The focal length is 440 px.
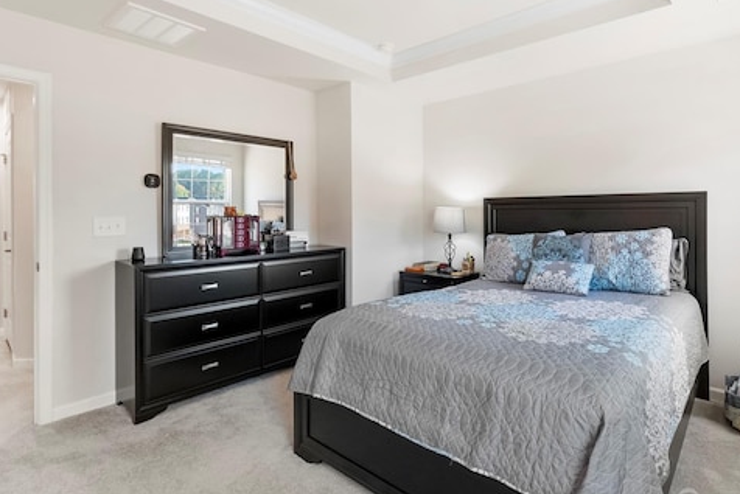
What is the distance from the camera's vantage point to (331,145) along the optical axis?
158 inches

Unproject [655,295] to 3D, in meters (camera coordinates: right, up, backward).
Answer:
(1.76, -0.30, -2.58)

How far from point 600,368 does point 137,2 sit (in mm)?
2847

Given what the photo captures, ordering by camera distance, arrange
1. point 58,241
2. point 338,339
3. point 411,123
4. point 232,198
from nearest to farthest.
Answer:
point 338,339 < point 58,241 < point 232,198 < point 411,123

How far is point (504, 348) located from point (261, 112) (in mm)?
2981

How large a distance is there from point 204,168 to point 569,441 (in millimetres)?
3076

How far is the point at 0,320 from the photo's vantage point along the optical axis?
4.88 m

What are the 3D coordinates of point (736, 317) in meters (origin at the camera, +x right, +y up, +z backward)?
(2.38, -0.46, -2.69)

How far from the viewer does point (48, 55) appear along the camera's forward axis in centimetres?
278

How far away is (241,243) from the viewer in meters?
3.51

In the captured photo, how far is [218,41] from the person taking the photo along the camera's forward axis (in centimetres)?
292

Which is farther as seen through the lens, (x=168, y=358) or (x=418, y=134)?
(x=418, y=134)

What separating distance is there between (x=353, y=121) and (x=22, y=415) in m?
3.02

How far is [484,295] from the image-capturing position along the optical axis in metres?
2.68

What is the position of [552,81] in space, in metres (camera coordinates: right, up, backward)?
(1.52, 1.38, -3.45)

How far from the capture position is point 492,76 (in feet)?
11.6

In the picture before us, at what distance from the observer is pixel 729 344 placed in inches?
107

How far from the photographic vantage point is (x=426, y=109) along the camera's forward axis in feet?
14.6

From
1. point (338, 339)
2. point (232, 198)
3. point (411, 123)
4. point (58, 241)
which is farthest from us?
point (411, 123)

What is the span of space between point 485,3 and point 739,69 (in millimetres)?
1691

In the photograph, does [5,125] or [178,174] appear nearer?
[178,174]

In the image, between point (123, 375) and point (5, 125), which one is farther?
point (5, 125)

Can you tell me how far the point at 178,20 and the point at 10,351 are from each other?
3.43m
